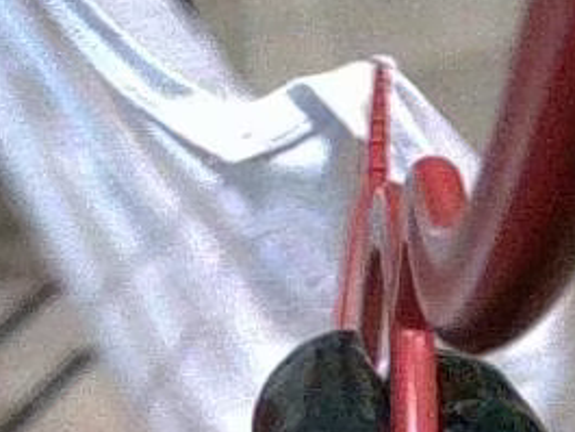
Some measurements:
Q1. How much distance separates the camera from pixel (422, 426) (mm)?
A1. 71 mm

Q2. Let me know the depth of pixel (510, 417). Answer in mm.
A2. 71 mm

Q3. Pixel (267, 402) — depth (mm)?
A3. 80 mm

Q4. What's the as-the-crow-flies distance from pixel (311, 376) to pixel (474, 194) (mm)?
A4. 25 mm

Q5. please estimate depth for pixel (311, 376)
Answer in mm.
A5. 78 mm

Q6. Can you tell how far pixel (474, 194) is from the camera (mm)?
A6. 64 mm

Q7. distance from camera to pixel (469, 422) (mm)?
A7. 71 mm

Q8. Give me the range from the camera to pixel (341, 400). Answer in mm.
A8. 74 mm

